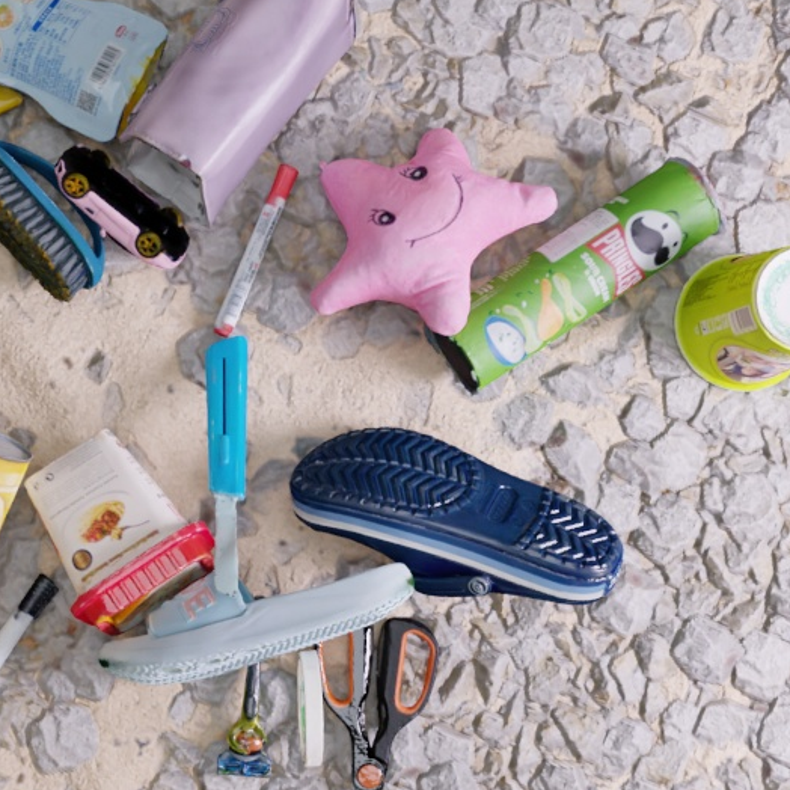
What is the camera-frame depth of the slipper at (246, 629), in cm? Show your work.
Edge pixels: (111, 673), (414, 588)
Actual span across the view ≈ 23.4 cm
Span in the image = √((414 − 111)² + (673 − 588)²) = 315 px
Focal length ≈ 1380 px
Depth = focal length × actual span ÷ span in the image = 1380 × 23.4 ÷ 315 = 102.5 cm
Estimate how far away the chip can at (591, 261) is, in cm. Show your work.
Edge pixels: (448, 360), (707, 185)
Actual span across the view ≈ 24.3 cm
Span in the image = √((707 − 448)² + (360 − 185)²) = 313 px
Depth = focal length × actual span ÷ span in the image = 1380 × 24.3 ÷ 313 = 107.1 cm
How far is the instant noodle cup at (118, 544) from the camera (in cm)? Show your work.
Edge pixels: (60, 456), (160, 601)
Actual span across the view ≈ 13.3 cm
Span in the image = √((160 − 60)² + (601 − 456)²) = 176 px
Depth = focal length × actual span ÷ span in the image = 1380 × 13.3 ÷ 176 = 104.3 cm
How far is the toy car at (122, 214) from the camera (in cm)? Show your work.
Edge pixels: (59, 158), (183, 257)
Actual span across the view ≈ 12.4 cm
Span in the image = √((183 − 59)² + (257 − 158)²) = 159 px
Depth = focal length × actual span ÷ span in the image = 1380 × 12.4 ÷ 159 = 107.6 cm
